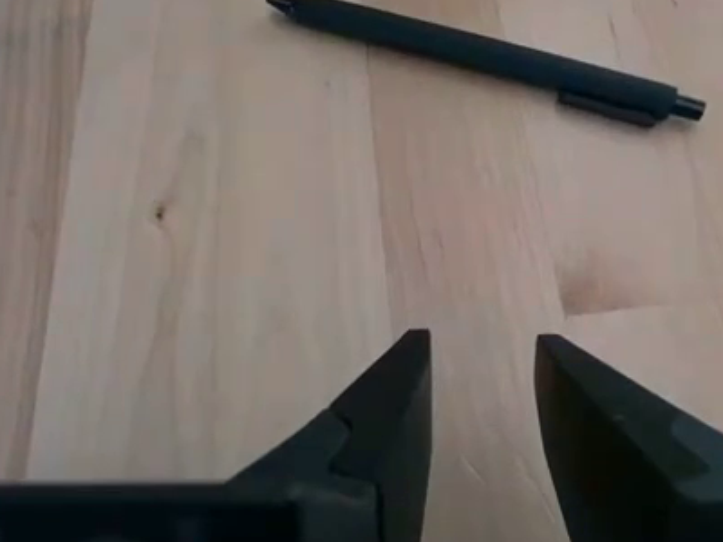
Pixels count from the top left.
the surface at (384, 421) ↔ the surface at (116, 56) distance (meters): 0.185
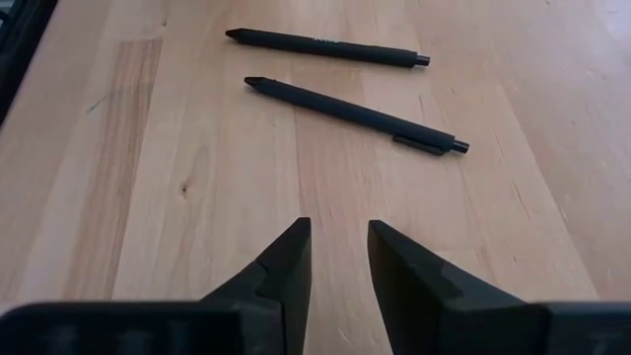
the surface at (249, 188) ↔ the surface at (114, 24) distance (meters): 0.185
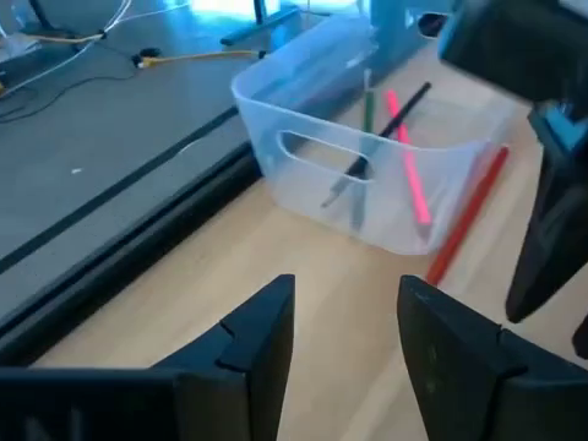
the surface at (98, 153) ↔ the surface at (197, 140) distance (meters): 0.483
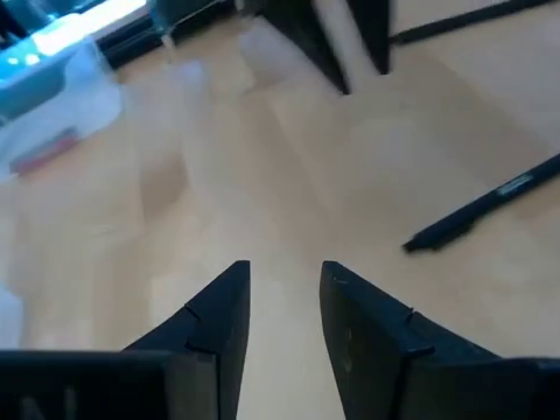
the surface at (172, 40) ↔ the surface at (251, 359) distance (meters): 0.441
